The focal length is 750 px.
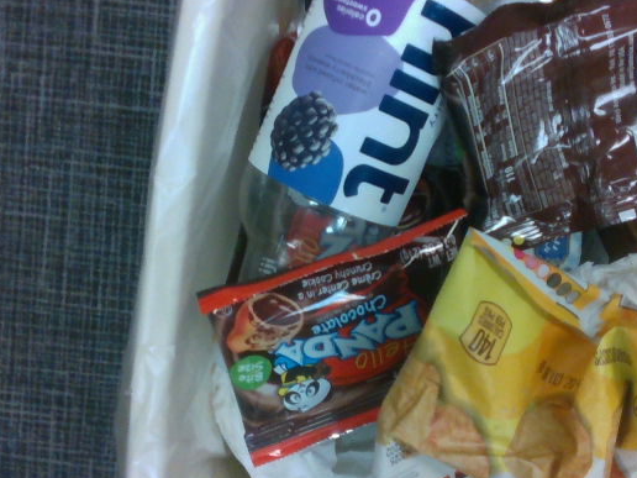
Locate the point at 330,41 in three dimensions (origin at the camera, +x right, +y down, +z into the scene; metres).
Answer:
(0.004, -0.061, 0.231)

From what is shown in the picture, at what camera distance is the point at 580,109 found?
0.728 ft

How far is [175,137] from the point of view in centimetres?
20.9

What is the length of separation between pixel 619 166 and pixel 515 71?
43 millimetres

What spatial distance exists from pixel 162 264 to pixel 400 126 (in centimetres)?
8.5

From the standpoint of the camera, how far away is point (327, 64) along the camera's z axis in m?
0.232

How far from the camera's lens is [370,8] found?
0.741 ft

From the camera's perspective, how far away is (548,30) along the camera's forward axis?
0.720 ft

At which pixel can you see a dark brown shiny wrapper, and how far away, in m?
(569, 101), 0.223 m

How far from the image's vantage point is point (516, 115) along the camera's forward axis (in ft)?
0.747

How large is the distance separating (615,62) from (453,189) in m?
0.069

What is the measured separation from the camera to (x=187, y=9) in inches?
7.91

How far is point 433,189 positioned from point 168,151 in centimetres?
9.8

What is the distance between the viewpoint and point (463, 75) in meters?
0.227

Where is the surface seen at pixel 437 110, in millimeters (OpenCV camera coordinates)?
(38, -42, 240)
